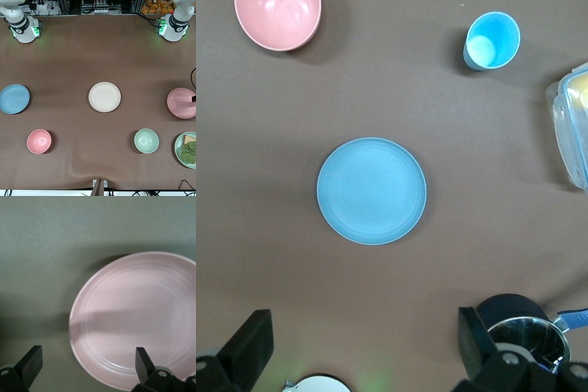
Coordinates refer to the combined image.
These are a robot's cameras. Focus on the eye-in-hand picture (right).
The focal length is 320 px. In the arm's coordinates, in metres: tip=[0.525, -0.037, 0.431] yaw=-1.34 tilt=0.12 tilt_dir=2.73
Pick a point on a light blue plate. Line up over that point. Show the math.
Light blue plate: at (371, 189)
Where the gripper would land: (396, 179)
Error right in the picture ≈ -0.046 m
Error up in the picture ≈ -0.020 m
Picture right, in the arm's axes = (cos(yaw), sin(yaw)) = (cos(-1.34), sin(-1.34)) = (0.229, -0.973)
Picture up, in the arm's axes = (-sin(yaw), cos(yaw)) = (0.973, 0.229)
Move = error right · picture right + error up · picture up = -0.046 · (0.229, -0.973) + (-0.020) · (0.973, 0.229) = (-0.030, 0.040) m
Goal = tip + move = (0.525, -0.037) + (-0.030, 0.040) = (0.495, 0.003) m
Length of the move = √((-0.030)² + 0.040²) = 0.050 m
Lined up already (within 0.02 m)? 0.050 ≥ 0.02, so no
